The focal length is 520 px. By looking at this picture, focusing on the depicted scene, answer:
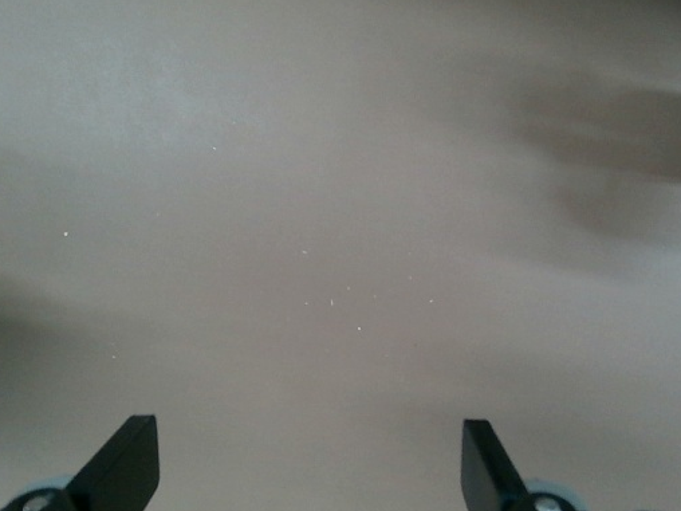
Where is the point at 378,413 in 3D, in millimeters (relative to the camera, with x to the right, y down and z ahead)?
(44, 180, 595)

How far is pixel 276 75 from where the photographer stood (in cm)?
55.9

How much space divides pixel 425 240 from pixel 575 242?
16.8 cm

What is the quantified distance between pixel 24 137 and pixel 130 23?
0.171 m

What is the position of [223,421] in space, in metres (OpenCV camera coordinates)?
(-0.134, 0.190, 0.599)

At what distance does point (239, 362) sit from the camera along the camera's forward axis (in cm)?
59.1

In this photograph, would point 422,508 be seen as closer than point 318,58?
No

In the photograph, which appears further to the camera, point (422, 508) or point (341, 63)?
point (422, 508)

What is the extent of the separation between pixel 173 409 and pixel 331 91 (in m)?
0.399

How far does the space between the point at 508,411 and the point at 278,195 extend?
358mm

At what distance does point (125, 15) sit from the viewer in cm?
55.5

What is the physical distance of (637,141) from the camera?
55.9cm

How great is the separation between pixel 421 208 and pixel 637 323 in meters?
0.279

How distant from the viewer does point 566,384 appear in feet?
1.929

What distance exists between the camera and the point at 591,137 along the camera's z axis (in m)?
0.560

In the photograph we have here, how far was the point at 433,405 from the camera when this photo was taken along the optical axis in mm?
593

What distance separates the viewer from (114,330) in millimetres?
590

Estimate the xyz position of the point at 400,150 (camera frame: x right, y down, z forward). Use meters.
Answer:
(0.065, -0.114, 0.565)

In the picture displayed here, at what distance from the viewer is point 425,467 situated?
0.601 metres

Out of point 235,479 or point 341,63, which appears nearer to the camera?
point 341,63

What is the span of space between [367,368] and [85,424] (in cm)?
33.2
